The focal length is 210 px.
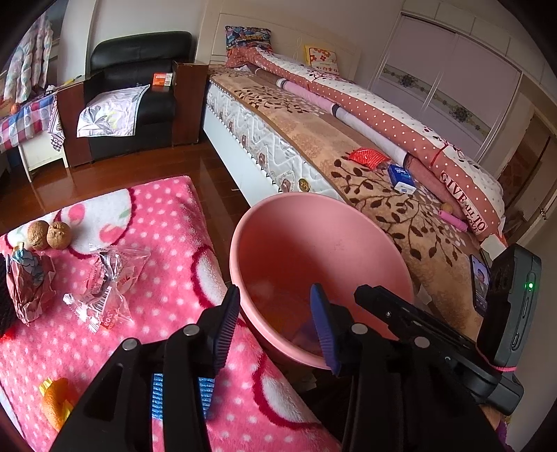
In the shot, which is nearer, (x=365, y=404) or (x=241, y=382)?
(x=365, y=404)

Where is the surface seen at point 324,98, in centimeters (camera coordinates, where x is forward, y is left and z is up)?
(70.8, -18.8, 54.6)

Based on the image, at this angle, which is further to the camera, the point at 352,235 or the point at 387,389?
the point at 352,235

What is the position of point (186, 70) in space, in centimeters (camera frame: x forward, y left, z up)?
(81.8, 48.4, 88.9)

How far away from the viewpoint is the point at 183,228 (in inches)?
8.84

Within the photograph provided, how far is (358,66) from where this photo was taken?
183.1cm

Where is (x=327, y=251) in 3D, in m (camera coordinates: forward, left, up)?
(0.346, -0.082, -0.025)

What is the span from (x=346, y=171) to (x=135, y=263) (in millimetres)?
426

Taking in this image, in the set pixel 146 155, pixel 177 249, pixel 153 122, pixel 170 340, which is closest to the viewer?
pixel 170 340

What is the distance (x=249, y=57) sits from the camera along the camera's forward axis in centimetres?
101.0

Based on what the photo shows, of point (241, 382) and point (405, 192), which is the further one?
point (405, 192)

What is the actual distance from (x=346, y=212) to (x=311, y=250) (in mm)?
89

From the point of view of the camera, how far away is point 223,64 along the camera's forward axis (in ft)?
4.152

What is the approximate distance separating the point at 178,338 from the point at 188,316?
11.7cm

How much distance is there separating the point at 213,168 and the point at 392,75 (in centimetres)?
263.7

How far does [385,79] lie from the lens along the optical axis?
6.605 feet

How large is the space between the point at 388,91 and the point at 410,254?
2852mm

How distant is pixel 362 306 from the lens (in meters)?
0.170

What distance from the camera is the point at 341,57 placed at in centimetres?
161.2

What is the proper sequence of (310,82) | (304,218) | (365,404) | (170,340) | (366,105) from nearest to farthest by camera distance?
(365,404), (170,340), (304,218), (366,105), (310,82)

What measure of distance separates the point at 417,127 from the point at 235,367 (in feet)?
2.164

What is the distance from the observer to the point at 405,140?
46.7 cm

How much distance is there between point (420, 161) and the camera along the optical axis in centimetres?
46.5
